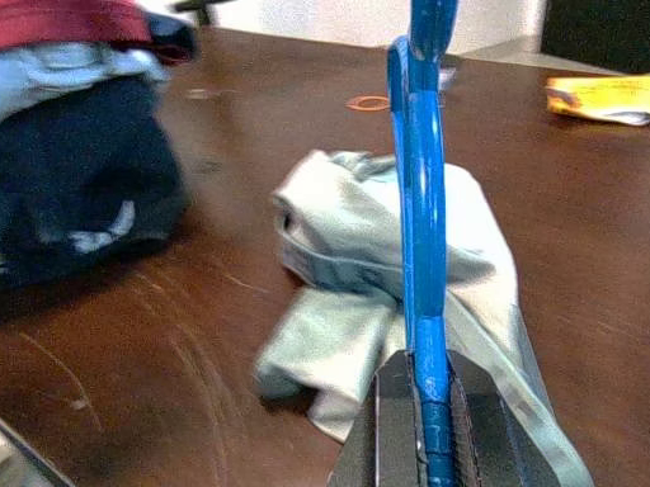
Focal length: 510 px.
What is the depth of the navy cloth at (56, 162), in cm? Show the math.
Real size ≈ 11.2 cm
Opposite edges: (37, 105), (90, 264)
Size in the image = sqrt((90 - 37)^2 + (264 - 105)^2) = 168 px
Depth = focal length * real size / size in the image = 510 * 11.2 / 168 = 34.0 cm
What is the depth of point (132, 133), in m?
0.38
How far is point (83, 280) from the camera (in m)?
0.37
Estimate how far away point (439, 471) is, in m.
0.08
